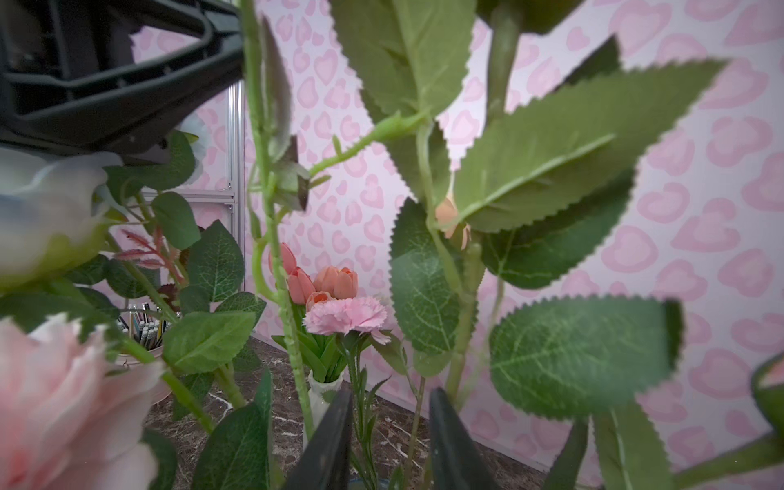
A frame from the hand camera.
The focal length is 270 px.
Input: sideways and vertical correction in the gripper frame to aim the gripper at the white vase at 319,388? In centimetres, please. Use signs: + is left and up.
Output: 10.2, -25.9
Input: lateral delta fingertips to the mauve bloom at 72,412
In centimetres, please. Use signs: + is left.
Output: 7.7
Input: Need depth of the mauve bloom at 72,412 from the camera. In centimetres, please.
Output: 6.6
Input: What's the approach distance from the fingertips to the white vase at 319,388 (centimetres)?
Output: 20.3
